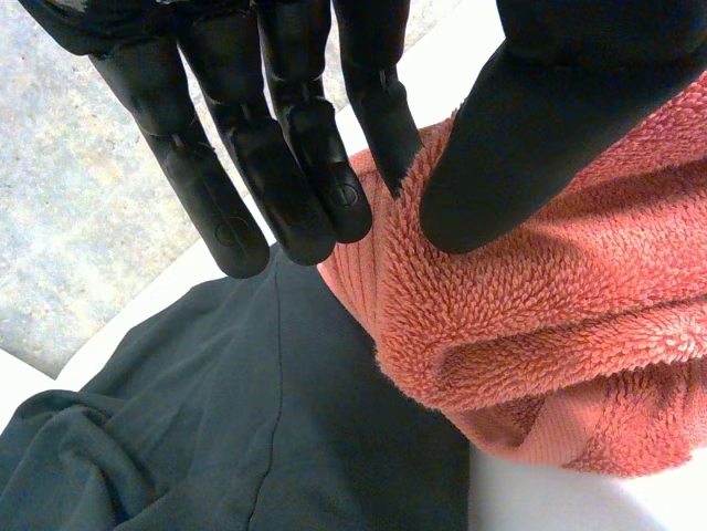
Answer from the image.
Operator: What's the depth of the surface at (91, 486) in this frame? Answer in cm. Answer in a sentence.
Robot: The depth of the surface at (91, 486) is 22.7 centimeters.
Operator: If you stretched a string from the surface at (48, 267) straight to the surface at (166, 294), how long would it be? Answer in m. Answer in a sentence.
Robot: distance from the surface at (48, 267) to the surface at (166, 294) is roughly 0.171 meters
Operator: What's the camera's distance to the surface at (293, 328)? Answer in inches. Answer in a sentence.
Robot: In this image, the depth of the surface at (293, 328) is roughly 10.1 inches.
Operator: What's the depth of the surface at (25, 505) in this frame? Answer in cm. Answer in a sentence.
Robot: The surface at (25, 505) appears at a camera distance of 23.4 centimeters.
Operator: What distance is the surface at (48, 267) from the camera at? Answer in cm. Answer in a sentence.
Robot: Seen from the camera, the surface at (48, 267) lies at a depth of 56.8 centimeters.
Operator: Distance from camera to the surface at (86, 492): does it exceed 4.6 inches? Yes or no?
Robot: yes
